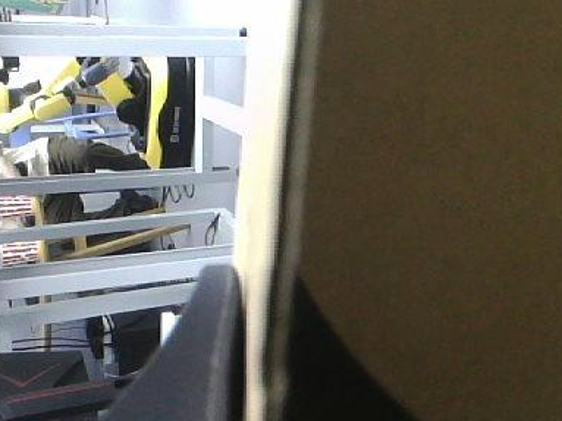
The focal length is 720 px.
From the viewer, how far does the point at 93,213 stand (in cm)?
382.4

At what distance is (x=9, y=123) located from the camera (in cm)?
326.3

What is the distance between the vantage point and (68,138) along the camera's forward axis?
11.782 feet

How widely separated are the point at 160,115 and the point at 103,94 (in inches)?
11.45

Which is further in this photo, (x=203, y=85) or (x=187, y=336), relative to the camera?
(x=203, y=85)

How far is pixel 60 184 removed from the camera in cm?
300.7

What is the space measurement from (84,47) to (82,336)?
4.183 feet

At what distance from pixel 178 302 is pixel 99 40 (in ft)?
3.477

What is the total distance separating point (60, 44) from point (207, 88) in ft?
6.323

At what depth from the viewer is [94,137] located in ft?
12.173

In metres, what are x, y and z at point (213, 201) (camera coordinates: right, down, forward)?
(-0.333, -0.043, 3.585)

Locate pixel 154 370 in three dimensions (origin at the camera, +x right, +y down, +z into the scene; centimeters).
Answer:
(-1.5, 1.8, 8.6)

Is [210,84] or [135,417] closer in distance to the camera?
[135,417]

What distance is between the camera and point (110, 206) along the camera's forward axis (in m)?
3.863

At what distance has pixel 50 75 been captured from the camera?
340.5 centimetres

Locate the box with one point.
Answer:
(515, 104)

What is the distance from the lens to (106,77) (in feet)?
11.067
